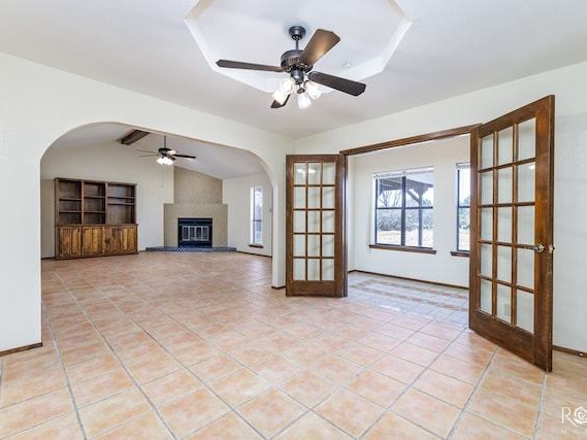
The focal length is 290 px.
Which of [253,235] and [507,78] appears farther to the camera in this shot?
[253,235]

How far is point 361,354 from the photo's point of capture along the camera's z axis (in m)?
2.51

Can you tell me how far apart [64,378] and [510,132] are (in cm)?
423

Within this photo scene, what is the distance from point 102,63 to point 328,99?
7.28ft

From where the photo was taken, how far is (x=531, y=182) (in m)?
2.45

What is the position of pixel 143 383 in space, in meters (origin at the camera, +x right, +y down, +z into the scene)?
(-1.06, 1.17, 2.08)

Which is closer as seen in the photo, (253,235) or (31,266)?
(31,266)

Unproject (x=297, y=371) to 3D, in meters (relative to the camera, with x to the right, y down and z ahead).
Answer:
(0.03, 1.18, 2.25)

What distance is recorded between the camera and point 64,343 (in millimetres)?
2734

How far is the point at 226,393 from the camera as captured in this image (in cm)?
198

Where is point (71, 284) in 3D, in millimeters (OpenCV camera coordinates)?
(-3703, 1087, 4917)

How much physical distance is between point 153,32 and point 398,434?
3.11 metres

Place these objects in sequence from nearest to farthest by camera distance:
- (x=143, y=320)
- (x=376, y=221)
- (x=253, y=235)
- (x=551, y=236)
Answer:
(x=551, y=236), (x=143, y=320), (x=376, y=221), (x=253, y=235)

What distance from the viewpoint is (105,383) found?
2090 millimetres

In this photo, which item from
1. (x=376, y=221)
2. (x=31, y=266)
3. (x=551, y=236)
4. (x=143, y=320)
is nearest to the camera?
(x=551, y=236)

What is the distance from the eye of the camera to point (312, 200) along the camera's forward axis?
4460 millimetres

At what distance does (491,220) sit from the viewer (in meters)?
2.86

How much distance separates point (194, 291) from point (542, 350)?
4254 millimetres

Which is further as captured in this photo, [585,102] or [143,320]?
[143,320]

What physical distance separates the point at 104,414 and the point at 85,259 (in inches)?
291

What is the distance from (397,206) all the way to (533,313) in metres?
3.55

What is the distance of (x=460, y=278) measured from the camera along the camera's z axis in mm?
4768

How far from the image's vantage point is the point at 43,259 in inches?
302
